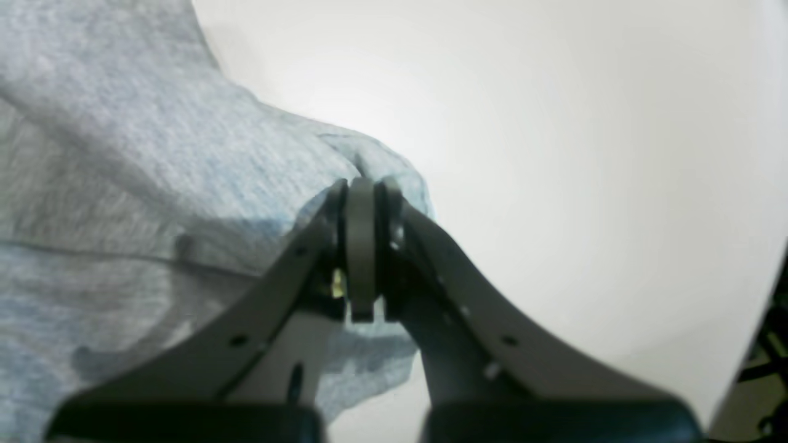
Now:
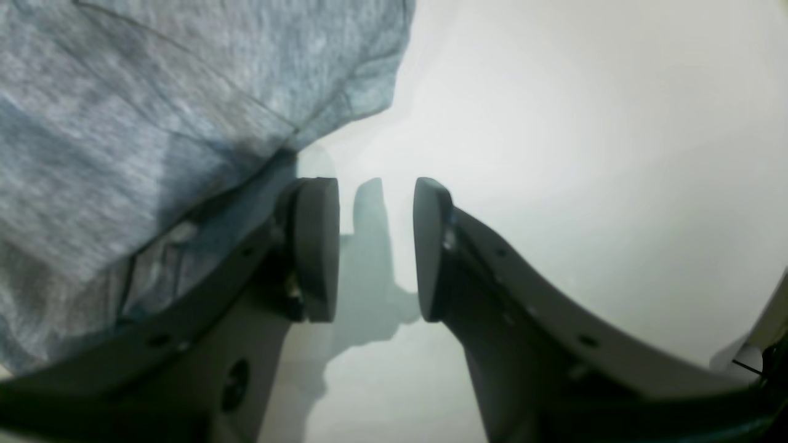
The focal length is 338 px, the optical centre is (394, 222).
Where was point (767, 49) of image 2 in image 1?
[626, 297]
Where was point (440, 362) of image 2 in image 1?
out of view
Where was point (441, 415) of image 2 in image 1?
out of view
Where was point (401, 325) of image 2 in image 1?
out of view
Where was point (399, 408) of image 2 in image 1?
out of view
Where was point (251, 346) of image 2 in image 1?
on the gripper
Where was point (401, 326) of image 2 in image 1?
out of view
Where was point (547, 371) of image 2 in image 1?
on the gripper
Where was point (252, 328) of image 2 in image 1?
on the gripper
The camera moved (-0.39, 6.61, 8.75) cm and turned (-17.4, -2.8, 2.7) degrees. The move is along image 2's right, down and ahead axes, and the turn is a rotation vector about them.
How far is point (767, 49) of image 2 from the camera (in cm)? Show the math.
In image 1: (626, 297)
Lens distortion: too large to triangulate
Depth ≈ 18.3 cm
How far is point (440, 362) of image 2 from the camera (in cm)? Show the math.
In image 1: out of view, so can't triangulate
Depth ≈ 20.3 cm
